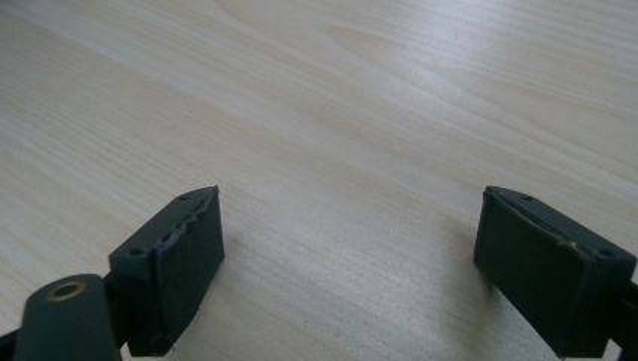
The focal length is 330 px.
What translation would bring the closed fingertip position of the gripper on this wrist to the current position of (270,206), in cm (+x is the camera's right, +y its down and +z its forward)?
(-2.6, 0.3, 0.1)

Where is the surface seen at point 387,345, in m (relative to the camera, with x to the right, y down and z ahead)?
(0.020, 0.047, 0.093)

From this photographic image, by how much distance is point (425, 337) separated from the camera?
94mm

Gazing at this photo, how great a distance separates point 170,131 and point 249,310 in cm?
7.6

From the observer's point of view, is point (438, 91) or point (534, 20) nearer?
point (438, 91)

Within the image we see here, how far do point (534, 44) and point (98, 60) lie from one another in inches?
8.00

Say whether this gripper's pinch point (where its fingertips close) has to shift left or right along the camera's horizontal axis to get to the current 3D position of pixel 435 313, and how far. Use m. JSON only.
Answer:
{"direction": "right", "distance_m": 0.026}

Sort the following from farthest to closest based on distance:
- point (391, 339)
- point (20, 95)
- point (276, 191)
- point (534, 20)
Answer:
point (534, 20) > point (20, 95) > point (276, 191) > point (391, 339)

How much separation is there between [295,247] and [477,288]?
0.058 metres

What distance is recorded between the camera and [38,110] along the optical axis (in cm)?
13.4

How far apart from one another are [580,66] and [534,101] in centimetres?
3.4

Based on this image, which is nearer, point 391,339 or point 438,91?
point 391,339

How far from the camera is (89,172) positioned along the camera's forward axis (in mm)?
120

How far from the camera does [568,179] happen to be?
11.9cm

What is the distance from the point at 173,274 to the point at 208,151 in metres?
0.068

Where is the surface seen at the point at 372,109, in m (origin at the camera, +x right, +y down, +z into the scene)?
(0.022, -0.029, 0.135)

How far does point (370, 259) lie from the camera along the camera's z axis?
105mm

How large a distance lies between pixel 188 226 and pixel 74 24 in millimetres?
154

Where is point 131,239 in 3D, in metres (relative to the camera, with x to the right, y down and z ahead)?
(-0.035, 0.011, 0.062)

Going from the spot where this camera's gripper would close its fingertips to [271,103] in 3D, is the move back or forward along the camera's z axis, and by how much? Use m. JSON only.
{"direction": "forward", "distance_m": 0.023}

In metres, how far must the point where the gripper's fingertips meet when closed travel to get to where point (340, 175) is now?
0.011

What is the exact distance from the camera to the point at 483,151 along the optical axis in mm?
125

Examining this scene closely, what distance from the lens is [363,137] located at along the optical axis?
128mm

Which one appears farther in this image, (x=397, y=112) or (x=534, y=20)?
(x=534, y=20)

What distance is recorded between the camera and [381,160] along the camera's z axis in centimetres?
12.3

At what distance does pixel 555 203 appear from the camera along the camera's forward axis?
0.115 m

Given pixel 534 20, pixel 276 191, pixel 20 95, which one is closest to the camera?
pixel 276 191
